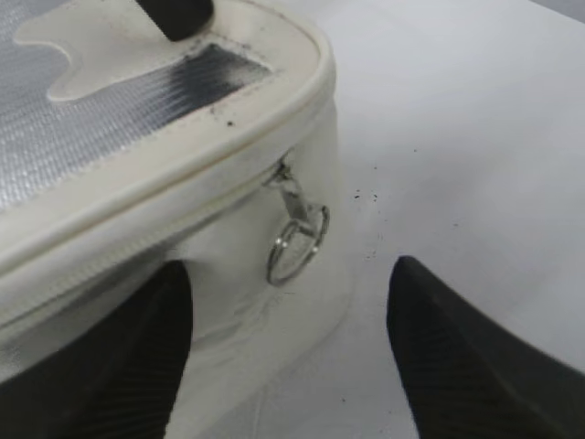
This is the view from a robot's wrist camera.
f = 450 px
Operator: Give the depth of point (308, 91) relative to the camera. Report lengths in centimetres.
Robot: Point (308, 91) sits about 10.8cm away.
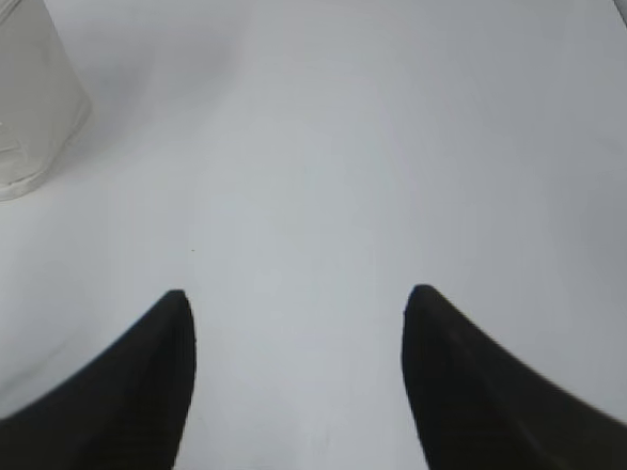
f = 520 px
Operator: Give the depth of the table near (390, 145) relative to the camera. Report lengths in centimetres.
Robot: The table near (390, 145) sits about 48.1cm away.
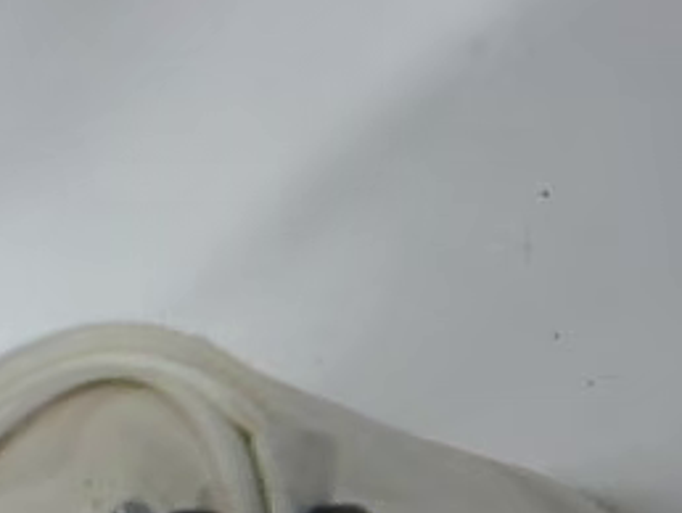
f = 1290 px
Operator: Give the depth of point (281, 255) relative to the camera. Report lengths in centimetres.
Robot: Point (281, 255) sits about 29.6cm away.
